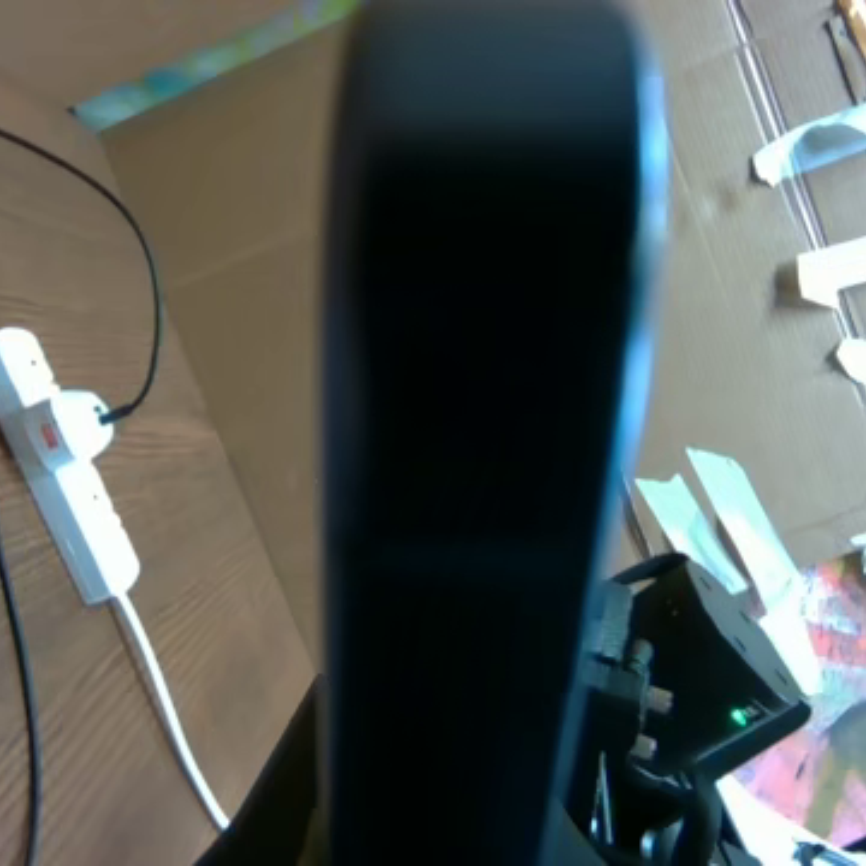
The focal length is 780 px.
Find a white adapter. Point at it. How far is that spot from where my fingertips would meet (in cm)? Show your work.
Where the fingertips would meet: at (363, 711), depth ≈ 9.5 cm
White adapter: at (58, 434), depth ≈ 52.7 cm
Forward = object depth − fingertip depth = 52.7 − 9.5 = 43.2 cm
Right of the fingertips ≈ -21.0 cm
Down from the fingertips ≈ -3.4 cm
Distance = √(forward² + right² + down²) = √(43.2² + (-21.0)² + (-3.4)²) = 48.2 cm
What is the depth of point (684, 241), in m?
0.890
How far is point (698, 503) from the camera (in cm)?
91.8
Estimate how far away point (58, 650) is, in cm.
51.3
